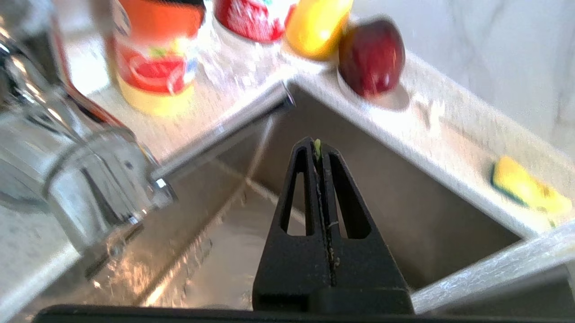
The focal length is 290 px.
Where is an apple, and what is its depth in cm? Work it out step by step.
Location: (371, 56)
Edges: (356, 26), (388, 91)
Span in pixels = √((388 − 356)² + (91 − 26)²) = 72 px
Real span ≈ 9.0 cm
Depth = focal length × real span ÷ span in pixels = 290 × 9.0 ÷ 72 = 36.2 cm
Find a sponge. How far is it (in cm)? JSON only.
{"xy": [525, 188], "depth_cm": 36.0}
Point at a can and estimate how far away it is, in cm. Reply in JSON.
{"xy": [153, 58], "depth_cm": 20.3}
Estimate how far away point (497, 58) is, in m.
0.378
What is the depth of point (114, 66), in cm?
24.0
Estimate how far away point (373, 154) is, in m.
0.386
